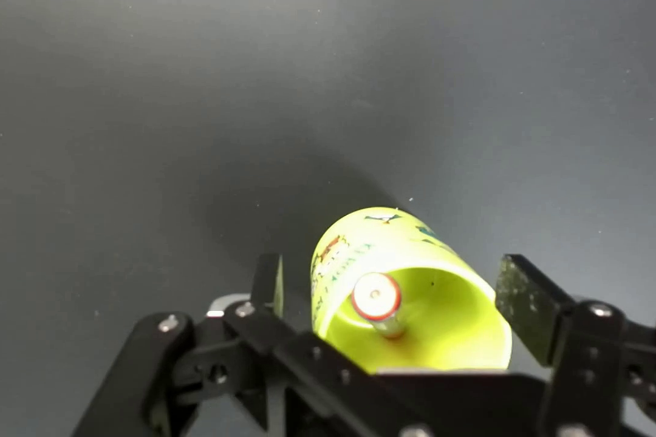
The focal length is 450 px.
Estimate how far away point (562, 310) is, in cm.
12.5
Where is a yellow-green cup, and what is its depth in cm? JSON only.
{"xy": [379, 240], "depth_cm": 21.1}
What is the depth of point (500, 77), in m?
0.256
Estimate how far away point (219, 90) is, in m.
0.254
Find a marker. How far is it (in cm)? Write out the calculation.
Location: (376, 296)
Edges: (353, 307), (400, 304)
Apparent size = √((400 - 353)² + (307 - 304)²) = 47 px
Physical size ≈ 1.7 cm
Distance from the camera = focal length × physical size / apparent size = 450 × 1.7 / 47 = 16.3 cm
